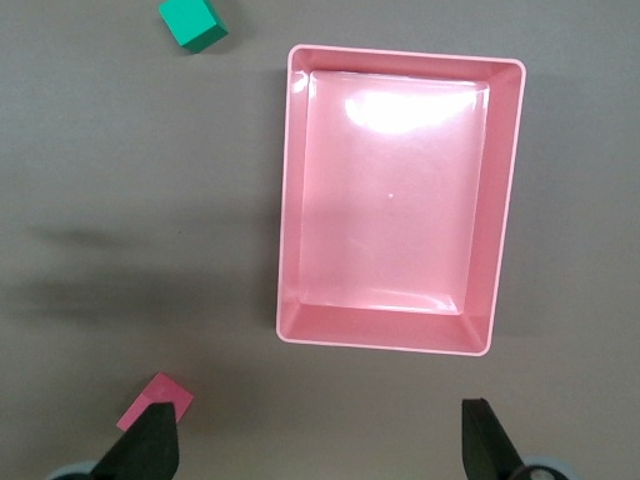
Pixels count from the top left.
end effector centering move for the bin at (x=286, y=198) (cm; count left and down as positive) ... [5.7, -5.2]
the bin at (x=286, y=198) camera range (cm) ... 54.0
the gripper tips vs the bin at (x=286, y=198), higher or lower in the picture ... lower
